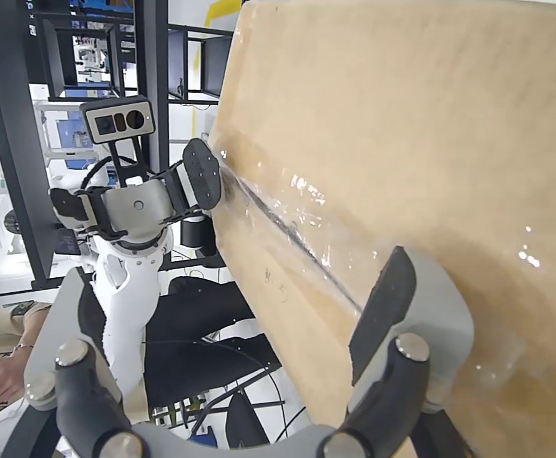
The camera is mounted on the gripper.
[INFO] the spot at pixel (38, 230) z-depth: 65.8 cm
[INFO] depth of the spot at pixel (35, 196): 67.7 cm
[INFO] viewer distance to the spot at pixel (389, 290): 9.2 cm
[INFO] the spot at pixel (172, 362) distance from viewpoint: 88.4 cm
